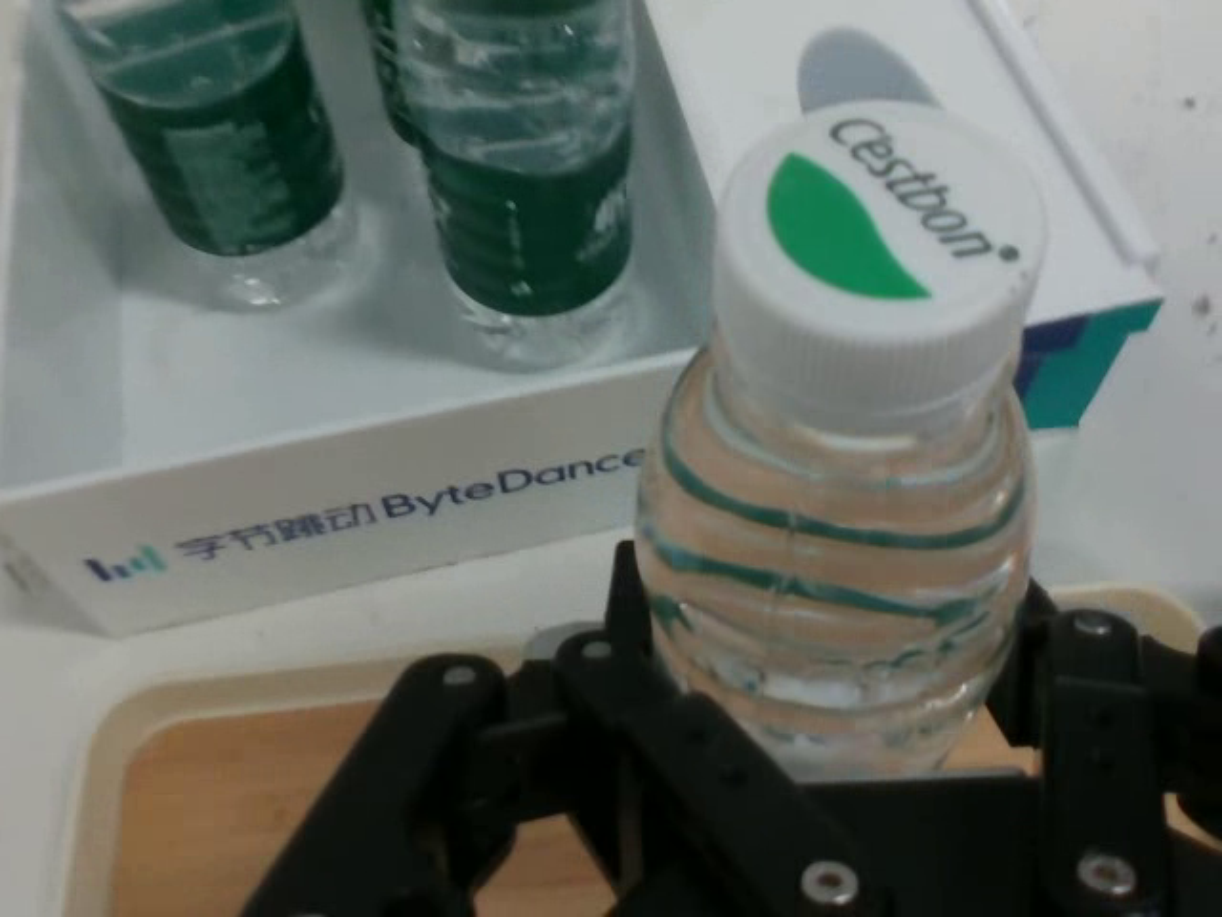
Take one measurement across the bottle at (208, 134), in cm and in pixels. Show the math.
True size: about 5.9 cm
Endpoints: (139, 169), (314, 82)
Size in the image = sqrt((314 - 139)^2 + (169 - 82)^2) = 195 px
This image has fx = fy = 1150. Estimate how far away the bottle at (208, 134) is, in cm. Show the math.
Depth = focal length * true size / size in the image = 1150 * 5.9 / 195 = 34.8 cm
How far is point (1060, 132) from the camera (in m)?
0.339
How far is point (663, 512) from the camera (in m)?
0.156
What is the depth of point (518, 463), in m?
0.312
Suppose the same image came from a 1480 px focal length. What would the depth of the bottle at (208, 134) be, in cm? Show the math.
Depth = focal length * true size / size in the image = 1480 * 5.9 / 195 = 44.8 cm
